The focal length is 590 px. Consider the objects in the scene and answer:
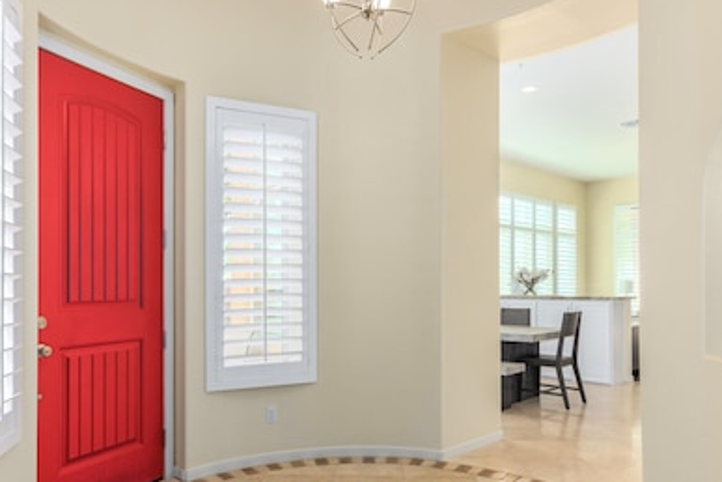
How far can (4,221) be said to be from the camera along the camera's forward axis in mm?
2306

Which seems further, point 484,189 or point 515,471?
point 484,189

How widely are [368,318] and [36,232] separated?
7.09 feet

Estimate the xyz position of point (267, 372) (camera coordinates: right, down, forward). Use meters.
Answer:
(-0.60, 0.85, 3.76)

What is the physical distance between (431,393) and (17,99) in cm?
291

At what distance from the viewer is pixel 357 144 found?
4144 millimetres

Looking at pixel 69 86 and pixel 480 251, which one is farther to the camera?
pixel 480 251

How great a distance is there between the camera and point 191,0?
12.0 feet

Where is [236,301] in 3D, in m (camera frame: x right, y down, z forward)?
(-0.78, 0.38, 3.68)

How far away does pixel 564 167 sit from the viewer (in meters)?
10.2

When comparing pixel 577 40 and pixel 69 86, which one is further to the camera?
pixel 577 40

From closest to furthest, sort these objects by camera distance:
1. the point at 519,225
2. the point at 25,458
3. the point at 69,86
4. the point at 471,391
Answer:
the point at 25,458 < the point at 69,86 < the point at 471,391 < the point at 519,225

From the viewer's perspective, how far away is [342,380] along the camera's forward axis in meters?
4.04

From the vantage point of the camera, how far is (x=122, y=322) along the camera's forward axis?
3.25 meters

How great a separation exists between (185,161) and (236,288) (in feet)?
2.69

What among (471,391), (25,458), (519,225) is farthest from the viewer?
(519,225)

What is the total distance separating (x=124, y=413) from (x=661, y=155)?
3124mm

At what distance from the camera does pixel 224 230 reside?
367cm

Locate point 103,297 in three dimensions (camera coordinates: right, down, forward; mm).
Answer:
(-1374, 308, 3123)

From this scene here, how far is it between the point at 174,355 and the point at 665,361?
8.89ft

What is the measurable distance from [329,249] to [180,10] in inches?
67.4

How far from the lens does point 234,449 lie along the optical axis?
12.1ft

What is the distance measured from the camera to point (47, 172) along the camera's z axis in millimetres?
2845
